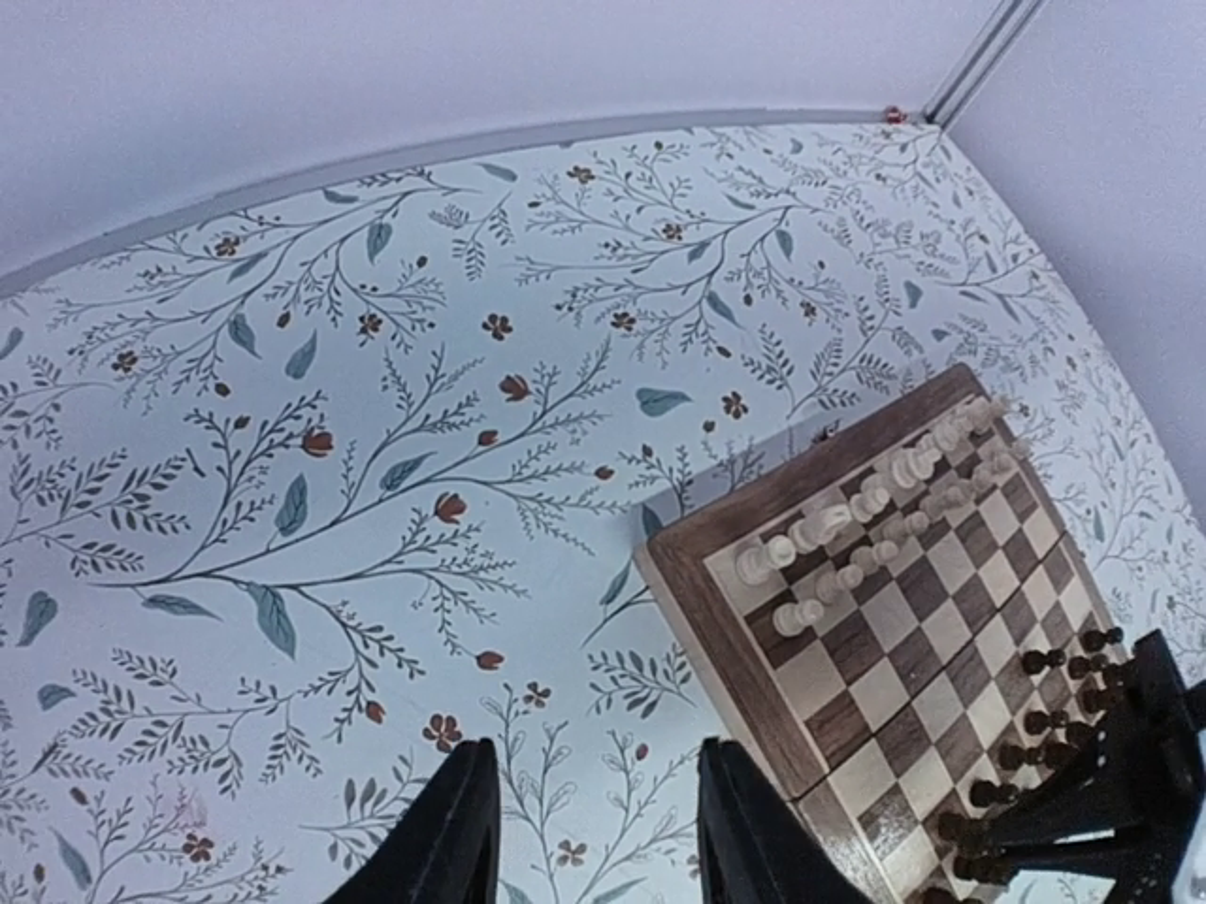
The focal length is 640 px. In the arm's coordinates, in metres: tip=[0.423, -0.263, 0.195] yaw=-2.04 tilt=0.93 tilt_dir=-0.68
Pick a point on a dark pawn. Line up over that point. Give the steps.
Dark pawn: pixel (1037, 660)
Spot straight below the gripper: (488, 746)
Offset right in the image ≈ 0.317 m
Offset up in the image ≈ 0.024 m
Image right, in the arm's axes = (cos(yaw), sin(yaw)) = (cos(-2.04), sin(-2.04)) = (-0.452, -0.892)
Image up, in the arm's axes = (-sin(yaw), cos(yaw)) = (0.892, -0.452)
Move = offset right × image right + offset up × image up = 0.317 × (-0.452, -0.892) + 0.024 × (0.892, -0.452) = (-0.122, -0.294) m
Goal = tip + move = (0.423, -0.263) + (-0.122, -0.294) = (0.301, -0.557) m
Distance to move = √((-0.122)² + (-0.294)²) = 0.318 m
Lined up before the move (within 0.02 m)? 0.318 ≥ 0.02, so no
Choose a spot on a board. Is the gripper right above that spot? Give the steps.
Board: pixel (873, 714)
Spot straight below the gripper: (488, 746)
Offset right in the image ≈ 0.183 m
Offset up in the image ≈ 0.008 m
Image right, in the arm's axes = (cos(yaw), sin(yaw)) = (cos(-2.04), sin(-2.04)) = (-0.452, -0.892)
Image up, in the arm's axes = (-sin(yaw), cos(yaw)) = (0.892, -0.452)
Move = offset right × image right + offset up × image up = 0.183 × (-0.452, -0.892) + 0.008 × (0.892, -0.452) = (-0.076, -0.167) m
Goal = tip + move = (0.423, -0.263) + (-0.076, -0.167) = (0.347, -0.430) m
Distance to move = √((-0.076)² + (-0.167)²) = 0.183 m
Lined up (within 0.02 m)? 0.183 ≥ 0.02, so no
